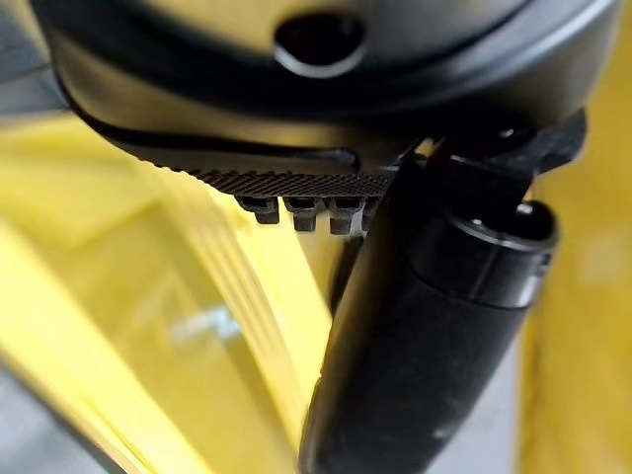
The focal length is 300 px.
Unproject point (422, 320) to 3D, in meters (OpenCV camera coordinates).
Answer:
(0.018, 0.014, 0.059)

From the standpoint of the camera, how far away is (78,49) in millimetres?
42

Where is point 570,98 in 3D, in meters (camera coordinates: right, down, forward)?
(0.040, -0.025, 0.050)

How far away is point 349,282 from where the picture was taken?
7.3 centimetres

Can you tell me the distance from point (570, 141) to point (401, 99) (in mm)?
33

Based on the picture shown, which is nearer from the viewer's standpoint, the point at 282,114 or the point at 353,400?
the point at 282,114

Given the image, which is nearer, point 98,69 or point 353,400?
point 98,69

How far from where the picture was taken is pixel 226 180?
7.9cm

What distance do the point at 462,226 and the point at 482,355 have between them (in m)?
0.029

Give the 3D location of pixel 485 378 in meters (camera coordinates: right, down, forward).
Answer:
(0.034, 0.028, 0.065)

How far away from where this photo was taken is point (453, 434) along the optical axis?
0.241 ft

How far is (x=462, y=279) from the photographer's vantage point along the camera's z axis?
0.054m

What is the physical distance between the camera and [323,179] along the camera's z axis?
0.243 ft

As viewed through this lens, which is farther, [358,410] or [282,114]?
[358,410]

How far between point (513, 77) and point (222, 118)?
46 mm

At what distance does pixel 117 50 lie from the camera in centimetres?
4.2

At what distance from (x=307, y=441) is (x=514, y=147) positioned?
9.5cm

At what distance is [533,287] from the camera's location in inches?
2.17

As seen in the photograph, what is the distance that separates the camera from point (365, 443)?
0.078 meters

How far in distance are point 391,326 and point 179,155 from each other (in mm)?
56
